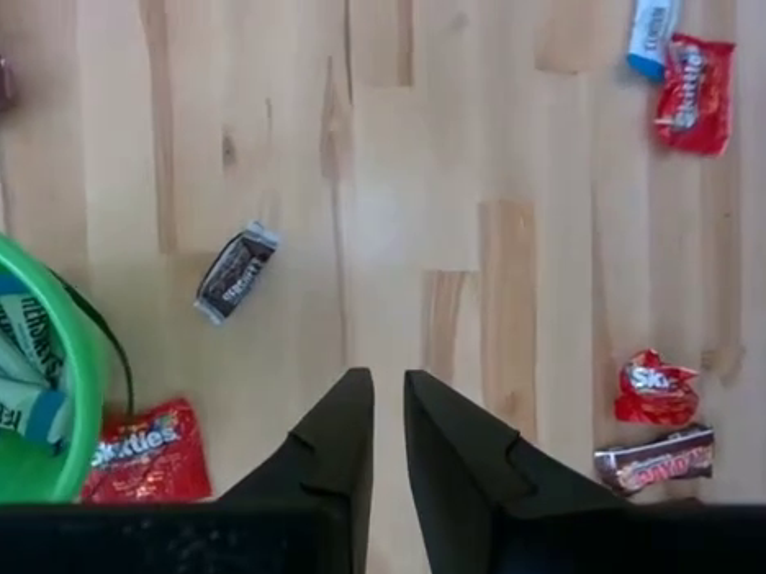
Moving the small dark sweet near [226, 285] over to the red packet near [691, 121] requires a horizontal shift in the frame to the right.
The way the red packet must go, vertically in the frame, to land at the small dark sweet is down.
